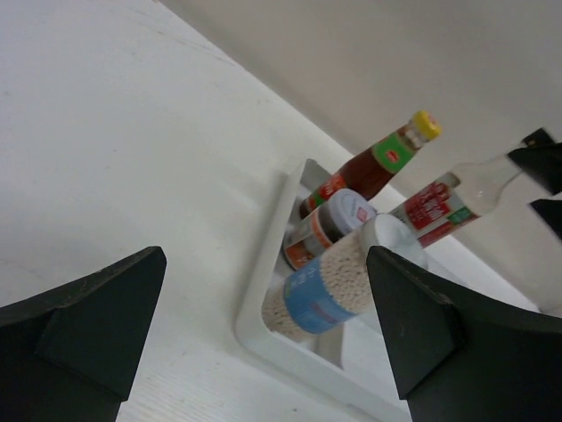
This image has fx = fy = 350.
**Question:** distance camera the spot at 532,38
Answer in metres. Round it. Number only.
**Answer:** 0.51

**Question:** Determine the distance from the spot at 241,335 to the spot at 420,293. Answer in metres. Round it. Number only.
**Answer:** 0.23

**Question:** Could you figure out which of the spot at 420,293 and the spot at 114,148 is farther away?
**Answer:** spot at 114,148

